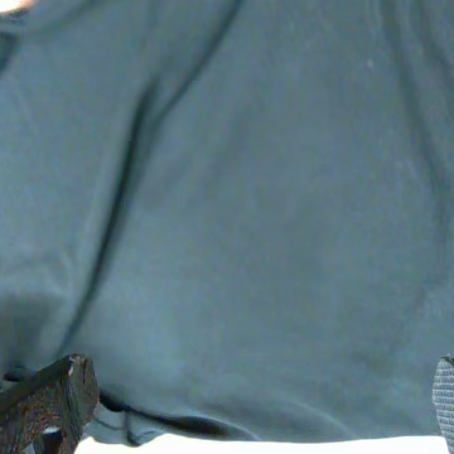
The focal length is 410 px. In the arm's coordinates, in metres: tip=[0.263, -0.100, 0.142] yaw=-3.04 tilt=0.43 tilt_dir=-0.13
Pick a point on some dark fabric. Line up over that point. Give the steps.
Dark fabric: pixel (231, 187)
Going straight down, the gripper lands at: (379, 207)
Error right in the image ≈ -0.094 m
Error up in the image ≈ 0.001 m
Image right, in the arm's axes = (cos(yaw), sin(yaw)) = (cos(-3.04), sin(-3.04)) = (-0.995, -0.101)
Image up, in the arm's axes = (-sin(yaw), cos(yaw)) = (0.101, -0.995)
Move = error right · image right + error up · image up = -0.094 · (-0.995, -0.101) + 0.001 · (0.101, -0.995) = (0.094, 0.008) m
New position = tip + move = (0.263, -0.100) + (0.094, 0.008) = (0.357, -0.092) m
Distance to move = √(0.094² + 0.008²) = 0.094 m
Lined up before moving (within 0.02 m)? 0.094 ≥ 0.02, so no
